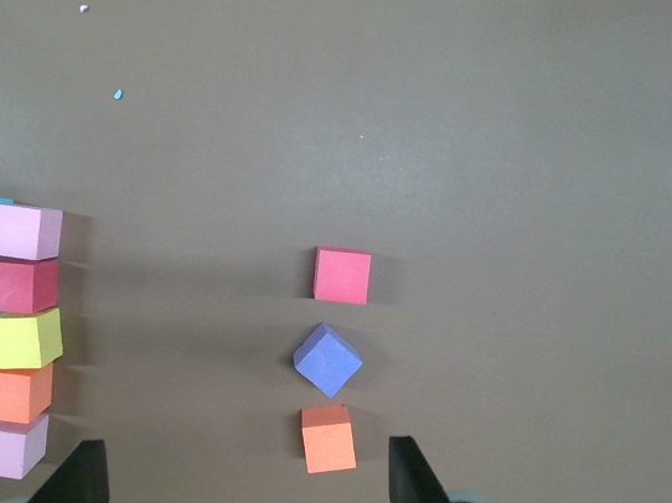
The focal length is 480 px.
- lens-to-red block @ 20,285 distance (cm): 55.8
- the pink block @ 342,268 grip opening (cm): 6.3
